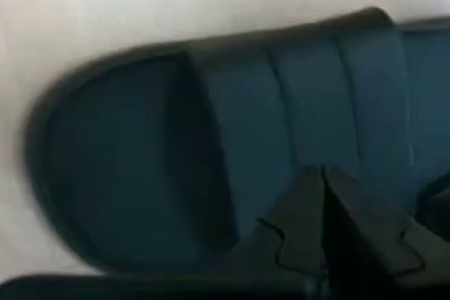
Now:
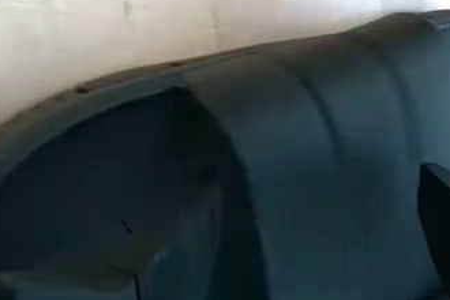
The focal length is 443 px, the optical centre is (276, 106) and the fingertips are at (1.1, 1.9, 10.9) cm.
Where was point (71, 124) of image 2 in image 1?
[113, 65]
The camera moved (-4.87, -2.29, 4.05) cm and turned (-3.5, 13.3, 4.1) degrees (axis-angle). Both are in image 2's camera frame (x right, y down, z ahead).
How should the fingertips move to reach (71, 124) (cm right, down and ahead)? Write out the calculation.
Same point in image 1: (113, 65)
Lens distortion: small
With the camera's turn undone = (113, 65) rotated by (3.5, -13.3, -4.1) degrees = (-23, 48)
Shift in x = -23 - 71 = -94 px
Pixels from centre = -23 - 276 = -299 px
Depth = (focal length × move right - pixels from centre × move ahead) / shift = (443 × (-4.87) - (-299) × 4.05) / (-94) = (-2157.41 - (-1210.95)) / (-94) = -946.46 / (-94) = 10.1 cm
Right of the camera = (x - centre x) × depth / focal length = (71 - 276) × 10.1 / 443 = -4.7 cm
Down from the camera = (y - centre y) × depth / focal length = (124 - 106) × 10.1 / 443 = 0.4 cm
Offset = (right, down, depth) - fingertips = (-4.7, 0.4, 10.1) - (1.1, 1.9, 10.9) = (-5.8, -1.5, -0.8) cm
Between the fingers? no
